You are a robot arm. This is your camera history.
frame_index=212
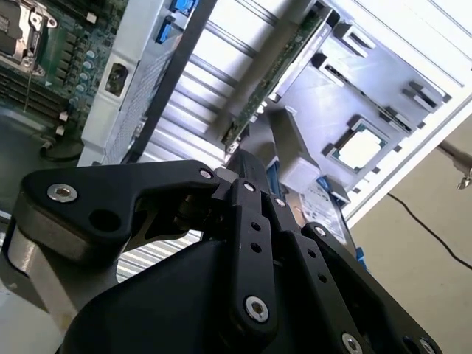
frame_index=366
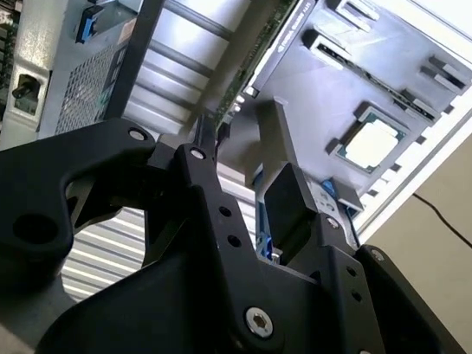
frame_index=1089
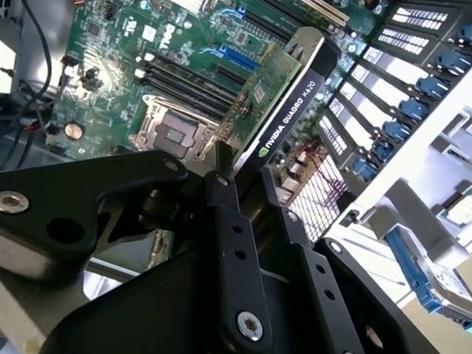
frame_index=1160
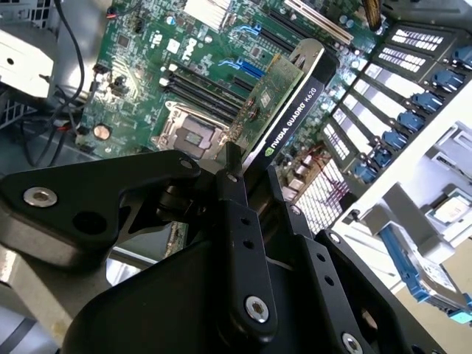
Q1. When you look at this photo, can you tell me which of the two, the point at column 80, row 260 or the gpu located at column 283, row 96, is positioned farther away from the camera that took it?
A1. gpu located at column 283, row 96

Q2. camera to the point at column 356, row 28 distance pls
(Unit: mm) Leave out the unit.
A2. 324

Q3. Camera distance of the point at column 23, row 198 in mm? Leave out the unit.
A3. 64

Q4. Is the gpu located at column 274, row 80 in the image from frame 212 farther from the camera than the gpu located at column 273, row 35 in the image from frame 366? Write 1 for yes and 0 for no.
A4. 1

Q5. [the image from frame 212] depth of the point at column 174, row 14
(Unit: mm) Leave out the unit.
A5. 289

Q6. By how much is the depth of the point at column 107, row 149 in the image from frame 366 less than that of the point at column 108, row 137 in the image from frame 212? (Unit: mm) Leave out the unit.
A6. 104

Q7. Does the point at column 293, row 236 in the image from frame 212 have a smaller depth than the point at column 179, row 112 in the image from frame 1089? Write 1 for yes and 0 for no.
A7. 1

